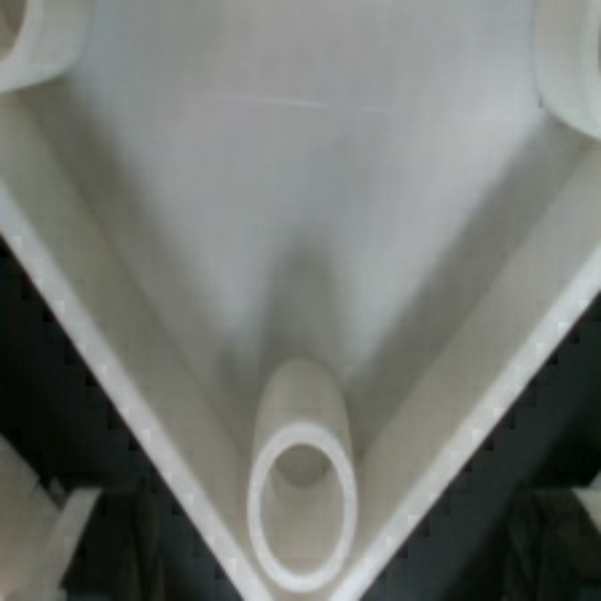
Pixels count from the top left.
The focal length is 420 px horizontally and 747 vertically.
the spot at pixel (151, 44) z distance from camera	13 cm
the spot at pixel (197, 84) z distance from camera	13 cm
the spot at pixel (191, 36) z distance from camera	13 cm
